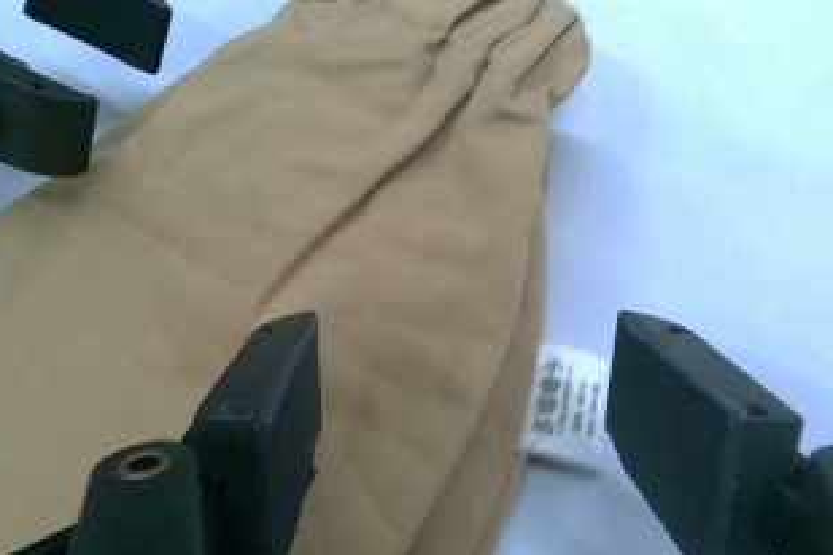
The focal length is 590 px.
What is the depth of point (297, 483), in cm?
8.3
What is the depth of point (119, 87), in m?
0.230
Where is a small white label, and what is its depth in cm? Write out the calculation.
Location: (567, 410)
Opposite edges: (561, 465), (580, 350)
Span in pixels = sqrt((580 - 561)^2 + (465 - 350)^2) = 117 px
Actual span ≈ 2.5 cm
Depth = focal length * actual span / span in pixels = 590 * 2.5 / 117 = 12.6 cm
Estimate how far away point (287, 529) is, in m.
0.077
